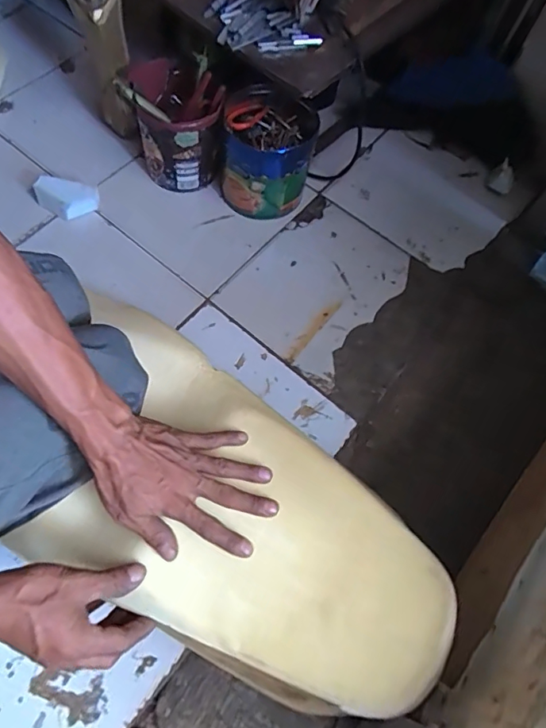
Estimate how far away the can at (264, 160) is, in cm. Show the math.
Endpoints: (266, 86), (266, 219)
True span ≈ 22.3 cm
Apparent span = 219 - 86 = 133 px
Focal length ≈ 490 px
Depth = focal length · true span / apparent span = 490 · 22.3 / 133 = 82.2 cm
